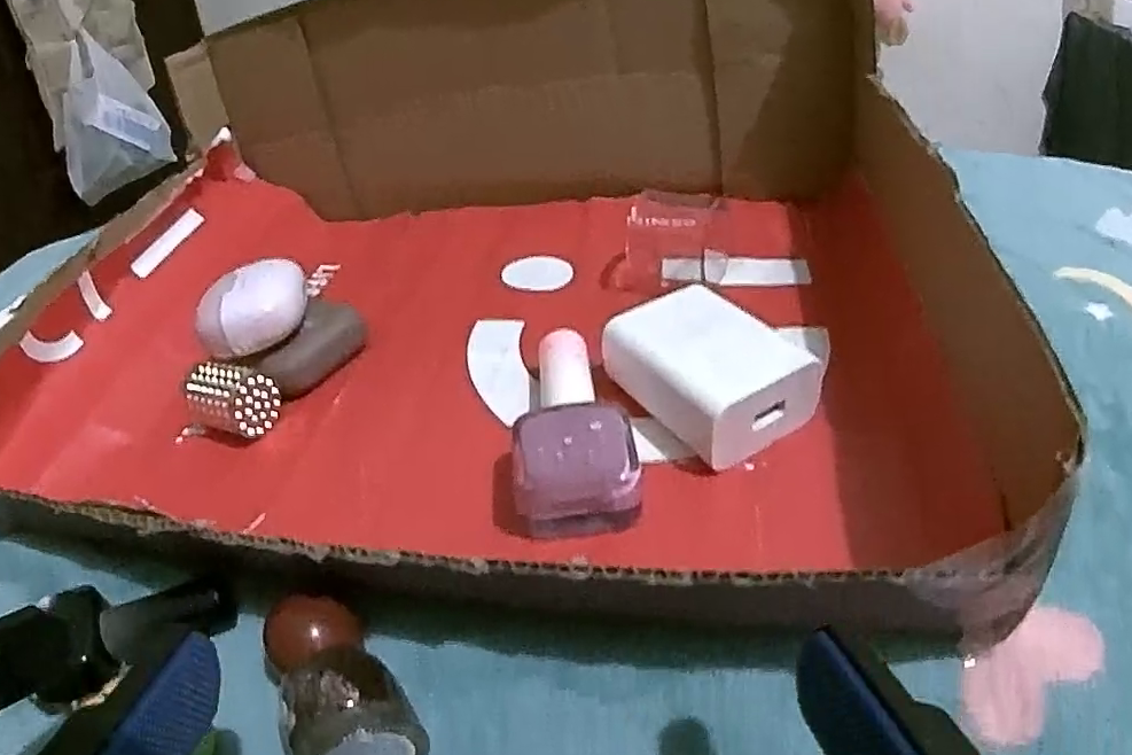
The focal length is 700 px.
Q1. How wide does the hand have to open to take the purple nail polish bottle located at x=576, y=473?
A1. Roughly 3.3 cm.

Q2. how far the purple nail polish bottle located at x=576, y=473 from the white charger located at x=730, y=384
A2. 5.1 cm

